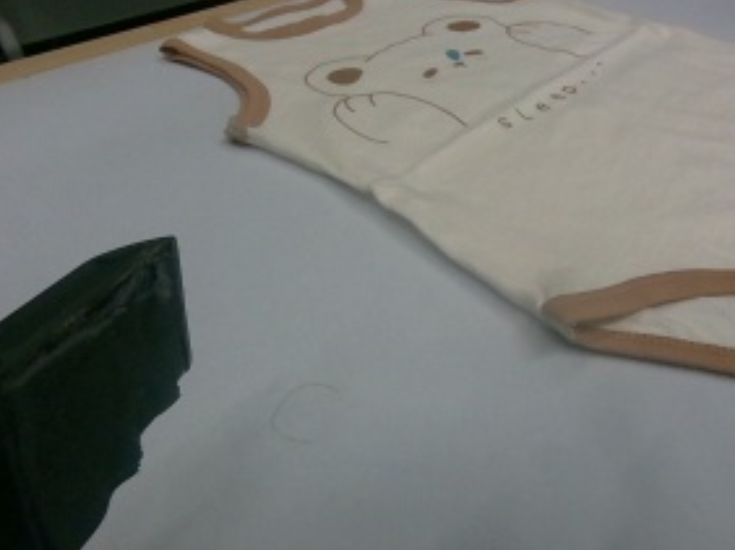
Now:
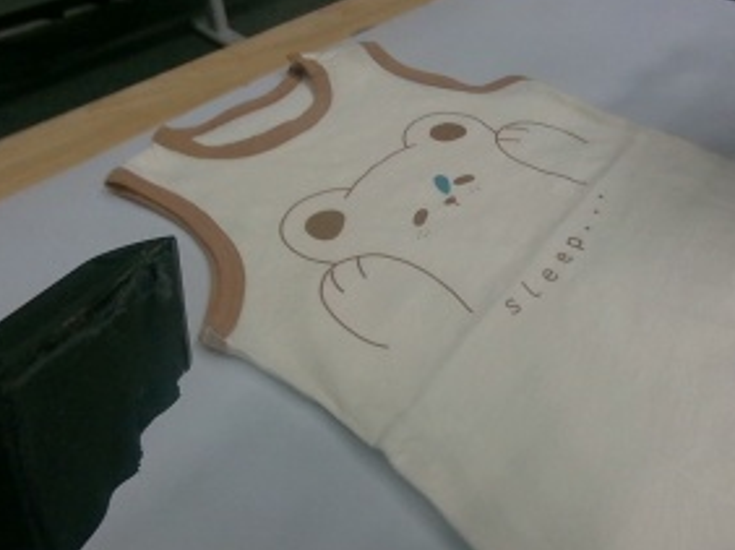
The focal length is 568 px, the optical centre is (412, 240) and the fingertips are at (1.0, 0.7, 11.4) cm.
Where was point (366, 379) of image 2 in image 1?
[366, 157]
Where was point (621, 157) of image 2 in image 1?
[622, 41]
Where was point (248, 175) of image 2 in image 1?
[282, 48]
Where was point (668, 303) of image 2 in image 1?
[652, 126]
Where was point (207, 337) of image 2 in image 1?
[233, 129]
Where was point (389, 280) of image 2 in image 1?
[396, 106]
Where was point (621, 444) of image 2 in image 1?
[593, 202]
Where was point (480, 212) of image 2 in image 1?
[485, 71]
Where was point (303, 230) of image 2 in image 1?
[325, 78]
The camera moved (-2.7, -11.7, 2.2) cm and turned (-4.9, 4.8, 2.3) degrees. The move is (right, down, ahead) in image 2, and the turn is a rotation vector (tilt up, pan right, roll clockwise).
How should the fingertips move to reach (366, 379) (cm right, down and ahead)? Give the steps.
Match in image 1: (366, 157)
Lens distortion: small
Corrected for the turn = (366, 157) rotated by (4.9, -4.8, -2.3) degrees = (312, 108)
Shift in y = 108 - 379 = -271 px
Pixels from centre = 108 - 240 = -132 px
Depth = (focal length * move down - pixels from centre * move ahead) / shift = (568 * (-11.7) - (-132) * 2.2) / (-271) = (-6645.6 - (-290.4)) / (-271) = -6355.2 / (-271) = 23.5 cm
Right of the camera = (x - centre x) * depth / focal length = (366 - 412) * 23.5 / 568 = -1.9 cm
Down from the camera = (y - centre y) * depth / focal length = (379 - 240) * 23.5 / 568 = 5.8 cm
From the fingertips = (right, down, depth) - fingertips = (-1.9, 5.8, 23.5) - (1.0, 0.7, 11.4) = (-2.9, 5.1, 12.1) cm
Between the fingers? no
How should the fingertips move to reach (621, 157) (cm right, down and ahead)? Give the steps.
Match in image 1: (622, 41)
Lens distortion: small
Corrected for the turn = (622, 41) rotated by (4.9, -4.8, -2.3) degrees = (567, -17)
Shift in y = -17 - 157 = -174 px
Pixels from centre = -17 - 240 = -257 px
Depth = (focal length * move down - pixels from centre * move ahead) / shift = (568 * (-11.7) - (-257) * 2.2) / (-174) = (-6645.6 - (-565.4)) / (-174) = -6080.2 / (-174) = 34.9 cm
Right of the camera = (x - centre x) * depth / focal length = (621 - 412) * 34.9 / 568 = 12.8 cm
Down from the camera = (y - centre y) * depth / focal length = (157 - 240) * 34.9 / 568 = -5.1 cm
From the fingertips = (right, down, depth) - fingertips = (12.8, -5.1, 34.9) - (1.0, 0.7, 11.4) = (11.8, -5.8, 23.5) cm
Between the fingers? no
